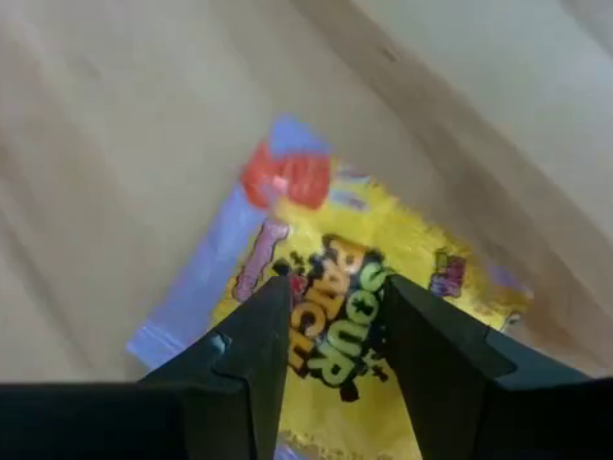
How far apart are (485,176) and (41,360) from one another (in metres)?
0.148

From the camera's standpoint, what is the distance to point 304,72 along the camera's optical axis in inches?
4.98

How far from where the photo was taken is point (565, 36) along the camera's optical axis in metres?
0.116

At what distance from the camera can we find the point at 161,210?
0.428 feet

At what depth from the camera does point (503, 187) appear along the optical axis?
115mm

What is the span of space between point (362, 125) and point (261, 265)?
5.1 centimetres

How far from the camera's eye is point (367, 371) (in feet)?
0.383

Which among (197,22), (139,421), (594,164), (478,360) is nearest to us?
(139,421)

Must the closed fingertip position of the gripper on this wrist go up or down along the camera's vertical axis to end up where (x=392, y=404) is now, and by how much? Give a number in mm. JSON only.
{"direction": "down", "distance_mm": 30}

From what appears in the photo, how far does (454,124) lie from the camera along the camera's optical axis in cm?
11.9

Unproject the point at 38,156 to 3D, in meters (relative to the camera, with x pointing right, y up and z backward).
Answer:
(-0.090, 0.025, -0.139)

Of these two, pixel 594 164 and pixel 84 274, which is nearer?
pixel 594 164

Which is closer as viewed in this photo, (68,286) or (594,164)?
(594,164)

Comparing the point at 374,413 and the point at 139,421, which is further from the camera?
the point at 374,413

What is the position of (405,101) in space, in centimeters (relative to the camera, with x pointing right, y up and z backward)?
(2.9, 3.8, -12.1)

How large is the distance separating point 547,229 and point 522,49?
0.052 metres

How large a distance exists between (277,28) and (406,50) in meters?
0.040

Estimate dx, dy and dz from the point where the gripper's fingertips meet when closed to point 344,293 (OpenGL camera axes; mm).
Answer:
(0, 0, -10)

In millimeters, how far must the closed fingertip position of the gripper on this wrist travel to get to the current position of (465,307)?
34

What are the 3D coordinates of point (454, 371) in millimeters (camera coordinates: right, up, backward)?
(25, -24, -71)

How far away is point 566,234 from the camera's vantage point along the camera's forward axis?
11.2 centimetres

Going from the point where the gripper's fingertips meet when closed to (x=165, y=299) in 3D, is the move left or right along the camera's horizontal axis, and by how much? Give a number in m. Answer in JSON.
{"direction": "left", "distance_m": 0.054}

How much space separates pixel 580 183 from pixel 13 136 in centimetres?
17.8

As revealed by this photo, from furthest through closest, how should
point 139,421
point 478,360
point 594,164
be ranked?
point 594,164 → point 478,360 → point 139,421

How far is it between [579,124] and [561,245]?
3.4cm

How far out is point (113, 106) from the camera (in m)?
0.135

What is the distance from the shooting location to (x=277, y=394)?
8.2 centimetres
